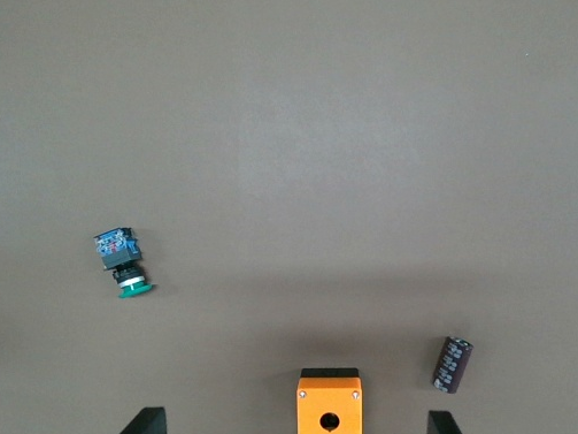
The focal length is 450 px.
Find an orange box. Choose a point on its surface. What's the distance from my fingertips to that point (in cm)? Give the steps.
Where the fingertips would meet: at (301, 421), depth ~ 16.4 cm
Orange box: at (330, 411), depth ~ 49.7 cm
Ahead = object depth - fingertip depth = 49.7 - 16.4 = 33.3 cm
Right of the fingertips ~ 1.1 cm
Down from the fingertips ~ 11.0 cm
Distance = sqrt(ahead**2 + right**2 + down**2) = sqrt(33.3**2 + 1.1**2 + 11.0**2) = 35.1 cm
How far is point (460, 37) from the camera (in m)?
0.498
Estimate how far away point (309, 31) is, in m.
0.498
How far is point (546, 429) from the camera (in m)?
0.563
